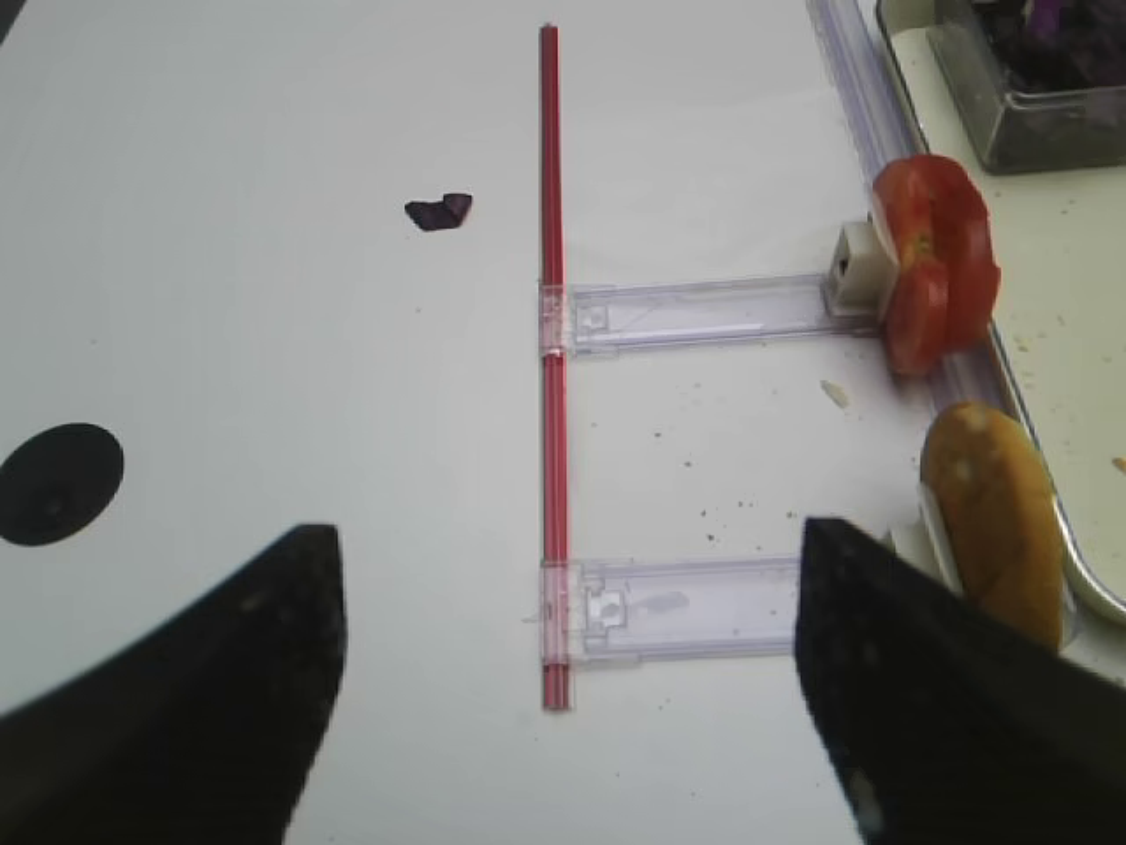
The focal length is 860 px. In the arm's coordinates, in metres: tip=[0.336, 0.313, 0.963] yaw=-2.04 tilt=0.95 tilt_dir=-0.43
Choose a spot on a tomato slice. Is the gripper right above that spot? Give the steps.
Tomato slice: at (912, 326)
Spot straight below the gripper: (599, 799)
Offset right in the image ≈ 0.130 m
Offset up in the image ≈ 0.162 m
Image right, in the arm's axes = (cos(yaw), sin(yaw)) = (cos(-2.04), sin(-2.04)) = (-0.452, -0.892)
Image up, in the arm's axes = (-sin(yaw), cos(yaw)) = (0.892, -0.452)
Move = offset right × image right + offset up × image up = 0.130 × (-0.452, -0.892) + 0.162 × (0.892, -0.452) = (0.086, -0.189) m
Goal = tip + move = (0.336, 0.313) + (0.086, -0.189) = (0.422, 0.124) m
Distance to move = √(0.086² + (-0.189)²) = 0.208 m
Lined up (within 0.02 m)? 0.208 ≥ 0.02, so no
